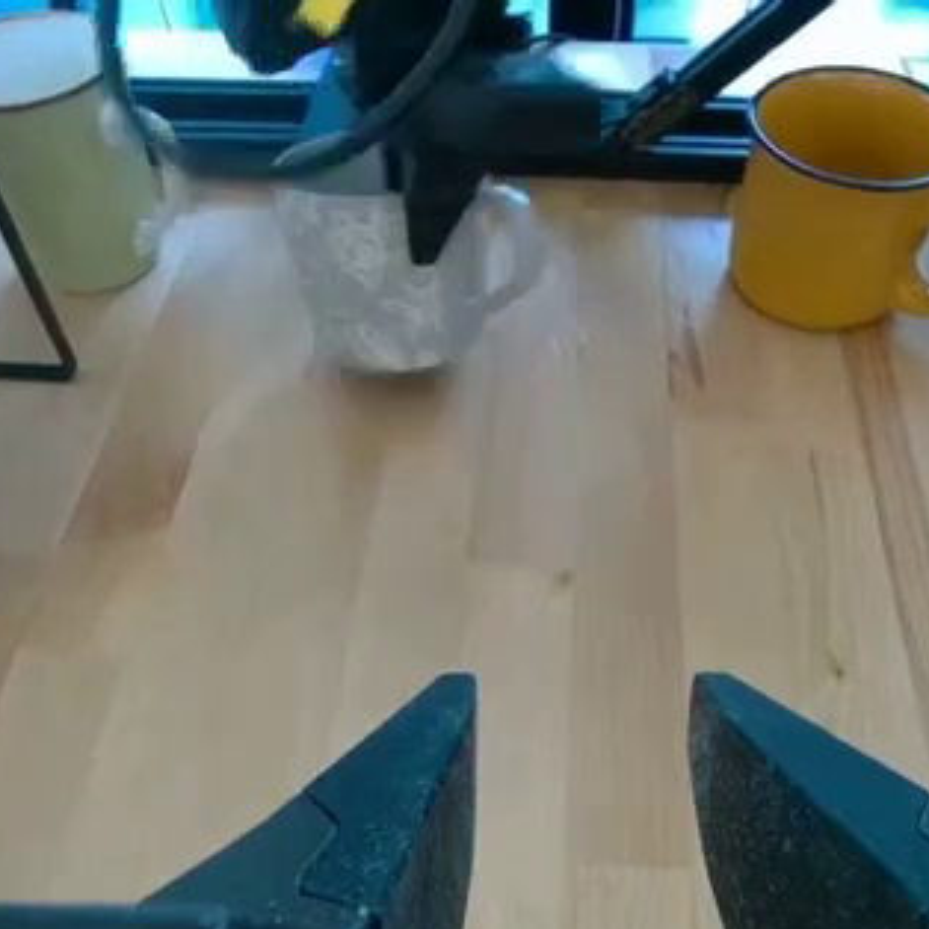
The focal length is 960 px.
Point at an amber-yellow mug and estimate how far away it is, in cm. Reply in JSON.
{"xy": [859, 220], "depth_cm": 47.1}
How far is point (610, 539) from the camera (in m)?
0.45
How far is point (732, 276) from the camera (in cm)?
55.4
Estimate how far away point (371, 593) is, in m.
0.43
